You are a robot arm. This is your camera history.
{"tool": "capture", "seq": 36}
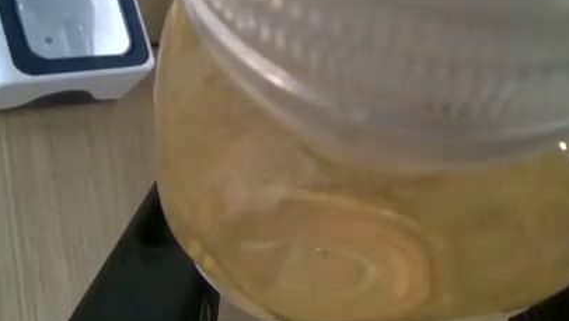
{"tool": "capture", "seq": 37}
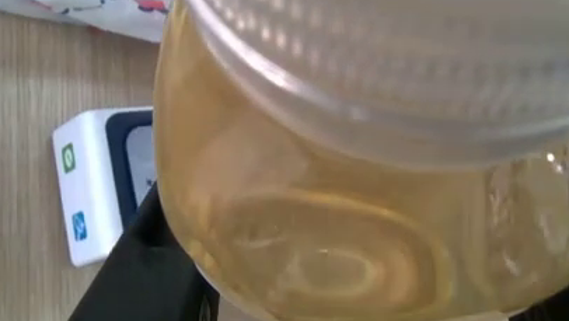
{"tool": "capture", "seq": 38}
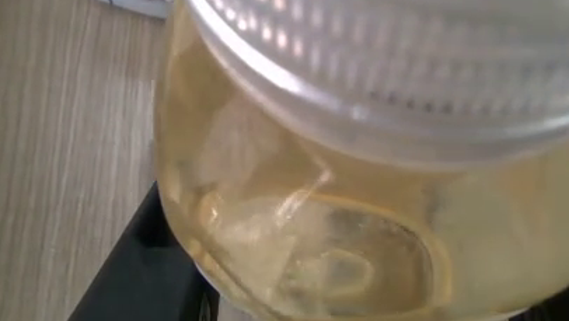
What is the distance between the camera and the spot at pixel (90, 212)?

25.9 centimetres

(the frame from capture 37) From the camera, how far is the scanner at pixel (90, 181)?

29.3 centimetres

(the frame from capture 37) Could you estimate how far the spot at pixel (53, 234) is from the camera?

31.5 centimetres

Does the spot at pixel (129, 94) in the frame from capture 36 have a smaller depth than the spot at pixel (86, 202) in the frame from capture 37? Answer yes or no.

No

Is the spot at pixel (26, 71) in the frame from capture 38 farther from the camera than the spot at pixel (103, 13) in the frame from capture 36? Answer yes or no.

No

